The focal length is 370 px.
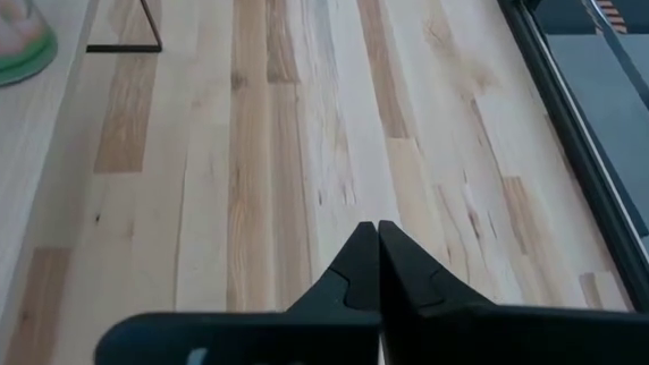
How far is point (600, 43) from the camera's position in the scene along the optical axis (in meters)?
1.952

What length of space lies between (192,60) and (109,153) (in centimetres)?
15.2

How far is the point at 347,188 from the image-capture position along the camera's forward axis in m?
0.399

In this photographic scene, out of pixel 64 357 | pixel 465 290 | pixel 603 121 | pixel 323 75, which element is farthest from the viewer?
pixel 603 121

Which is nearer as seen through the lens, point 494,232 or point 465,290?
point 465,290

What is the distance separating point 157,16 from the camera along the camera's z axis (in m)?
0.487

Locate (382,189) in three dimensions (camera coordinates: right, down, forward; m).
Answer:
(0.064, 0.008, 0.402)

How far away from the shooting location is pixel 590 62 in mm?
1873

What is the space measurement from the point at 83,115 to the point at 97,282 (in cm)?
19.2

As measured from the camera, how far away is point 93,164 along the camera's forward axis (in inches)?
15.15

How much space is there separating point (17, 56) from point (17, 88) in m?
0.022

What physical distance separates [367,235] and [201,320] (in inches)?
2.43

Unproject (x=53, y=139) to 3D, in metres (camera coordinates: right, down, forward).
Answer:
(-0.170, -0.027, 0.234)

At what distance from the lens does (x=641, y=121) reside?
1721 mm

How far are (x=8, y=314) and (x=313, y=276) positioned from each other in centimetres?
22.4

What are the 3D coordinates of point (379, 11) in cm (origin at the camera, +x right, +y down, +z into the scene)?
(8.1, -25.0, 53.2)

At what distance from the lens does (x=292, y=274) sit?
35.3 cm

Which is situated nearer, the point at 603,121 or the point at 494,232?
the point at 494,232

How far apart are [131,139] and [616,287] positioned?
53.8 centimetres

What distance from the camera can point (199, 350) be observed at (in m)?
0.037

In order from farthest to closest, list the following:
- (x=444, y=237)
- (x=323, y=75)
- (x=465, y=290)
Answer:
(x=323, y=75), (x=444, y=237), (x=465, y=290)

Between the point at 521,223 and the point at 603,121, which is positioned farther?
the point at 603,121

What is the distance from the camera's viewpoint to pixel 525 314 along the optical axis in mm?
36
